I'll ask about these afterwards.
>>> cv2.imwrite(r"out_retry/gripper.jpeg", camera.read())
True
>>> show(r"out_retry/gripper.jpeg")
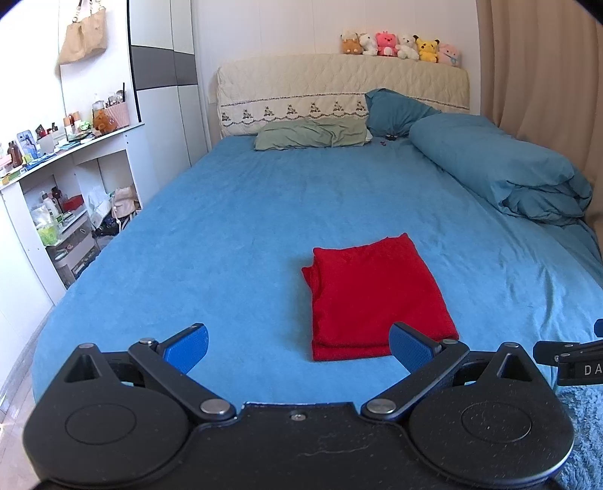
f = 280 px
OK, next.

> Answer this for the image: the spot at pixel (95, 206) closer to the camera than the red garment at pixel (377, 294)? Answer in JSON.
{"value": false}
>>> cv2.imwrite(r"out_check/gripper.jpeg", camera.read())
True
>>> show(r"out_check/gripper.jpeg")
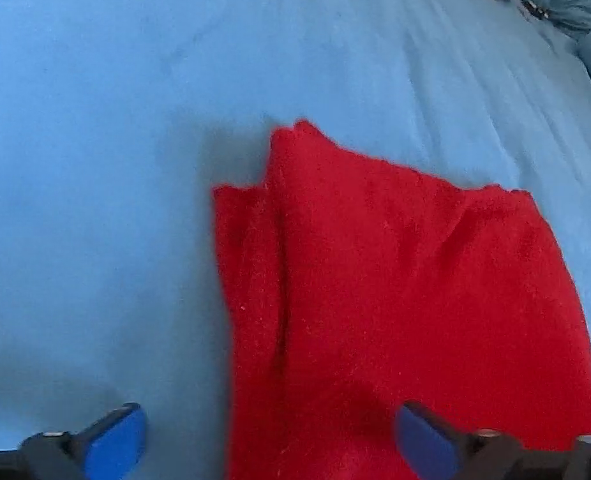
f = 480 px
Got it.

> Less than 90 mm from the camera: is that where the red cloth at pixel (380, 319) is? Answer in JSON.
{"value": false}
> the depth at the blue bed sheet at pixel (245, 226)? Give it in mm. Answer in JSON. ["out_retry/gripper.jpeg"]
{"value_mm": 709}
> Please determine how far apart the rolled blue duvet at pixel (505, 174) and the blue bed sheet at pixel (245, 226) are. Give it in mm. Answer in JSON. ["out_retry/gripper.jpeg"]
{"value_mm": 779}
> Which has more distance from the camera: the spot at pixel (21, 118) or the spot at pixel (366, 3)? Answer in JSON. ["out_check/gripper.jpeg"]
{"value": "spot at pixel (366, 3)"}
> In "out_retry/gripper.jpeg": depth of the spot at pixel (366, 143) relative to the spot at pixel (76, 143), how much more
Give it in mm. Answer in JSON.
{"value_mm": 617}
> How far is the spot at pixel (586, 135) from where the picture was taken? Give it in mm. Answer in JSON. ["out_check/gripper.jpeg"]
{"value_mm": 590}
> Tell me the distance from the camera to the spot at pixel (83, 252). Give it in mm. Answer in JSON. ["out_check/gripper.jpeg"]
{"value_mm": 167}
